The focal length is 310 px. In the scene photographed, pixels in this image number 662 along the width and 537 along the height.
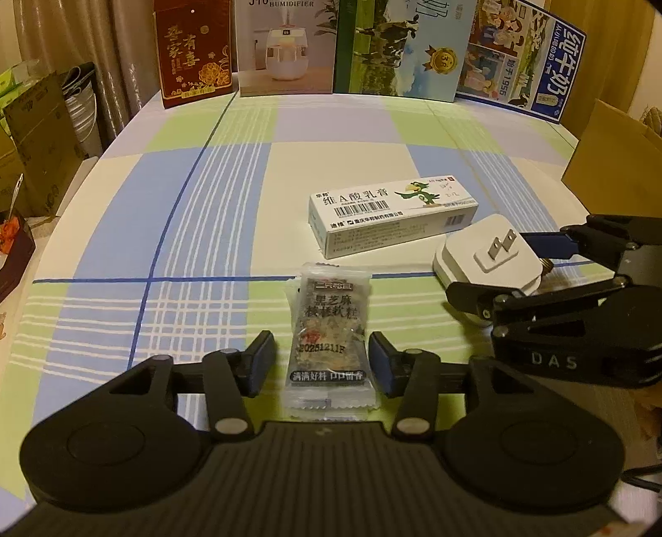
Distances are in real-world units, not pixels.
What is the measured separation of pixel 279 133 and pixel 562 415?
336 mm

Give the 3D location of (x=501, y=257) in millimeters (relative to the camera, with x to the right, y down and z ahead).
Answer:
(107, -6, 174)

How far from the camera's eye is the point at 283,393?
0.13 meters

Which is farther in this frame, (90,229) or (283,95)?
(283,95)

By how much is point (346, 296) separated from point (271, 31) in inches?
14.15

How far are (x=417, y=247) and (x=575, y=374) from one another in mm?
151

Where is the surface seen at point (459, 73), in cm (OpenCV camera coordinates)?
(20.3, -30.2, 38.4)

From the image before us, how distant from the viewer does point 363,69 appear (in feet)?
1.22

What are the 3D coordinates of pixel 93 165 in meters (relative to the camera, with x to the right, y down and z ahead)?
(-0.889, -0.384, 0.866)

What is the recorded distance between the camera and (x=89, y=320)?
0.16m

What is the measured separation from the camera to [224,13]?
0.930 ft

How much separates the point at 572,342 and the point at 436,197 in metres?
0.15

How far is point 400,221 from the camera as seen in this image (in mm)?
204

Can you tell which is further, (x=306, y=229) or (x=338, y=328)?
(x=306, y=229)

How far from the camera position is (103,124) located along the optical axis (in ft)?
3.30

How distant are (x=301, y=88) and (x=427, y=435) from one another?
43.7cm

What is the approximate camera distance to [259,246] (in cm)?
21.2

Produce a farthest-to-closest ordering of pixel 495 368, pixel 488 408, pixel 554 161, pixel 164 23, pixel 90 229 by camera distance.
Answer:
1. pixel 554 161
2. pixel 164 23
3. pixel 90 229
4. pixel 495 368
5. pixel 488 408

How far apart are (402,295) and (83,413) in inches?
7.07

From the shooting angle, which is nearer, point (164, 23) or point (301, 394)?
point (301, 394)

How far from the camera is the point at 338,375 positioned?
0.444ft

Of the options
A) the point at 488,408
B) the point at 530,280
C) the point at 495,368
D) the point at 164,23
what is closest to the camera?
the point at 488,408

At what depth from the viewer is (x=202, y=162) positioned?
0.27 metres
